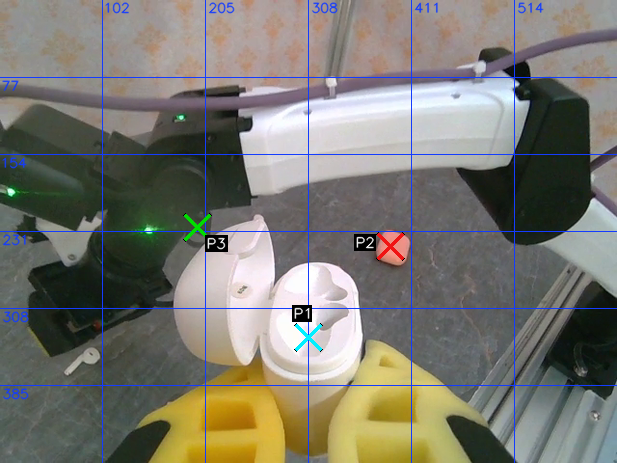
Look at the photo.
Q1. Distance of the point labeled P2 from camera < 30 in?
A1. yes

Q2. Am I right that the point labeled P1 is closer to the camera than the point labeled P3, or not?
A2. yes

